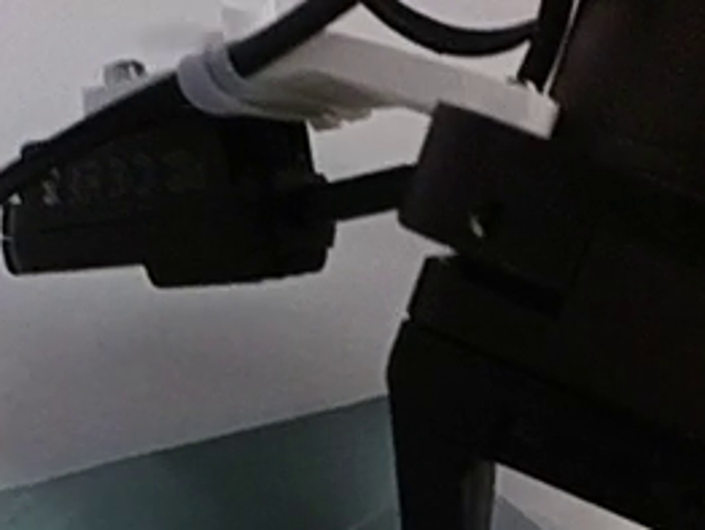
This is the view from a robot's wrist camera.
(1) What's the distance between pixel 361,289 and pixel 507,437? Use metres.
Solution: About 0.125 m.
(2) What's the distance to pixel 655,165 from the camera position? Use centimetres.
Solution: Close to 10.4 cm.
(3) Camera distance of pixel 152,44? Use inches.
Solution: Maybe 13.2 in.
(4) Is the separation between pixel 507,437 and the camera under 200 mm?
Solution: Yes
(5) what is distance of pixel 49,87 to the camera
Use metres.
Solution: I'd estimate 0.313 m.
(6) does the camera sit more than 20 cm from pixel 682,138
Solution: No
